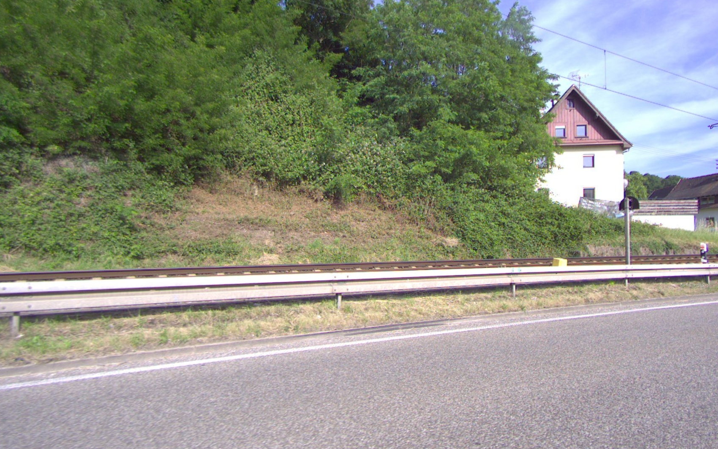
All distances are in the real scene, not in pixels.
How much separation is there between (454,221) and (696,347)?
525 inches

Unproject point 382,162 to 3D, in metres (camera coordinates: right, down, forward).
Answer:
(1.12, -2.79, 19.60)

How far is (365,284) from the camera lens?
6835 millimetres

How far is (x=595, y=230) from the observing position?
67.2 ft

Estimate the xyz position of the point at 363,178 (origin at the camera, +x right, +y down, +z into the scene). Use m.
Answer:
(0.22, -2.10, 19.81)

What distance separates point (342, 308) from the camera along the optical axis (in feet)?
20.7

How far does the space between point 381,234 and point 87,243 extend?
10.0 meters

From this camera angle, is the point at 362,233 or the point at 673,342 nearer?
the point at 673,342

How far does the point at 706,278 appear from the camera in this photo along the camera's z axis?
12233 mm

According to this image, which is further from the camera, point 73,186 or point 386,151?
point 386,151

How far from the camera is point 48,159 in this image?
40.6 feet

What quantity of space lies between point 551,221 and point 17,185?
21.2 m

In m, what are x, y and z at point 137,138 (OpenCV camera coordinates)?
(-7.23, -2.71, 13.60)

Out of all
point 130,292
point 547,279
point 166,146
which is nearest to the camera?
point 130,292

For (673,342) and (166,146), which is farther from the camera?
(166,146)

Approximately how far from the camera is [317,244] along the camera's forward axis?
14.9m

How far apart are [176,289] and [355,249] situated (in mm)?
10101

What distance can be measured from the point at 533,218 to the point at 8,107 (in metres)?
21.1

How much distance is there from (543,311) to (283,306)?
4.85 m

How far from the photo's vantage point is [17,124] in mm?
12488

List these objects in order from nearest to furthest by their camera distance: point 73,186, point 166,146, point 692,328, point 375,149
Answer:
point 692,328, point 73,186, point 166,146, point 375,149

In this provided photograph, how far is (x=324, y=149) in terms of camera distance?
64.0 feet

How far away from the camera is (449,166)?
20.1m
